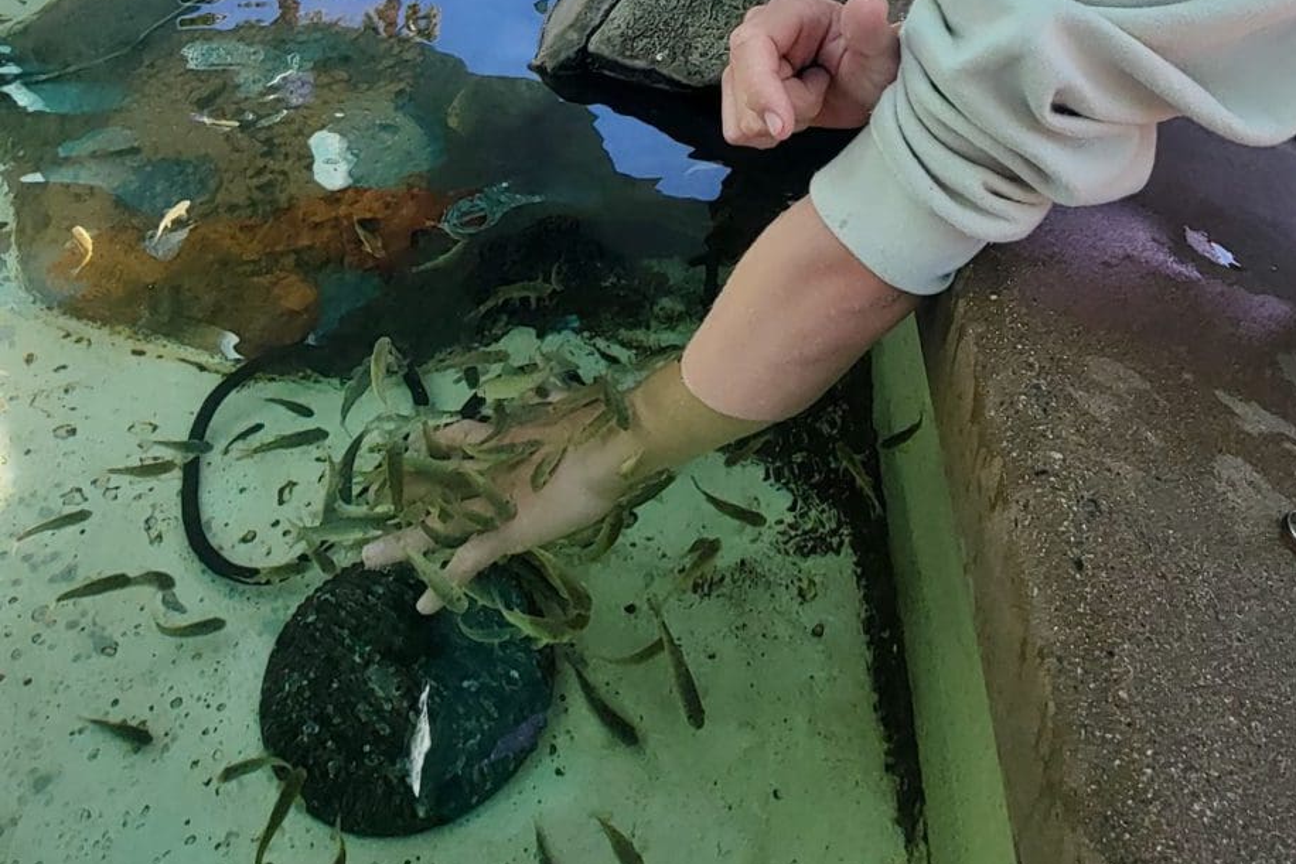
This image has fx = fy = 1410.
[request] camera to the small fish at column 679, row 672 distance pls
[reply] It's 929 mm away.
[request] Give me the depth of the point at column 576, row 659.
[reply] Depth: 966 mm.
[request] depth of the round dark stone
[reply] The round dark stone sits about 919 mm away.
